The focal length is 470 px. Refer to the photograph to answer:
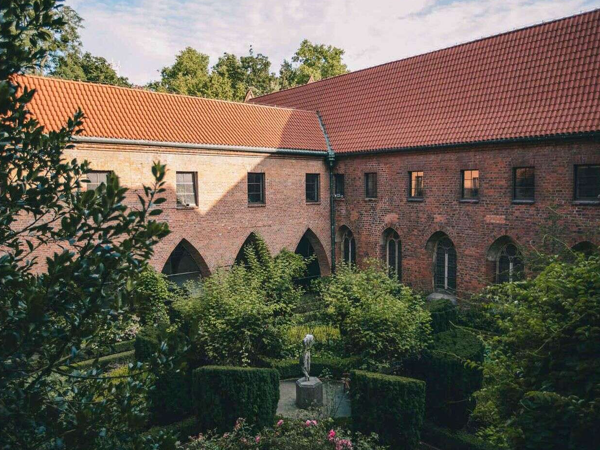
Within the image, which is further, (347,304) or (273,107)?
(273,107)

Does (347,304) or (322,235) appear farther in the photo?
(322,235)

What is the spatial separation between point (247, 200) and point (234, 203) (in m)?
0.64

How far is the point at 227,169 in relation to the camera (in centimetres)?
1841

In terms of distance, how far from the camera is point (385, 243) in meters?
20.2

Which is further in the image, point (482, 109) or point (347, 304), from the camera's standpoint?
point (482, 109)

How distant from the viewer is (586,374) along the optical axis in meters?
4.35

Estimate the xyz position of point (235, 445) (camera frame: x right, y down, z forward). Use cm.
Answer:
(-112, 383, 816)

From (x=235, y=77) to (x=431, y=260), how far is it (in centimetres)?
3423

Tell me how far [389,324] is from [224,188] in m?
9.68

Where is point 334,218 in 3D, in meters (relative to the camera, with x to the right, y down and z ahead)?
(1.58, -0.32, 21.88)

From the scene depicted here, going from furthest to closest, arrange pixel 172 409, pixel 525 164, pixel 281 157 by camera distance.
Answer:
pixel 281 157
pixel 525 164
pixel 172 409

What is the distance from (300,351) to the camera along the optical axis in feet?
42.0

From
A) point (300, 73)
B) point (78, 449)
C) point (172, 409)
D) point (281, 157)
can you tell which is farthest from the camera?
point (300, 73)

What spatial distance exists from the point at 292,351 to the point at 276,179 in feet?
29.5

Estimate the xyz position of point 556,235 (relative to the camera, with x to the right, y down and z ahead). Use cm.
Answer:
(786, 31, 1449)

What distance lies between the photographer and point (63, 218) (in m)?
3.24

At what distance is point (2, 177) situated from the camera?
10.3 feet

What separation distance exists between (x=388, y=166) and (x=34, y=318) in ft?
58.1

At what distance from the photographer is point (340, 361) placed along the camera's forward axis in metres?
12.3

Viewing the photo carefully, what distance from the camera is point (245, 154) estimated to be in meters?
18.9

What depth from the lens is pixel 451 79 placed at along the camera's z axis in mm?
18818

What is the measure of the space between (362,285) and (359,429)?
12.7 feet
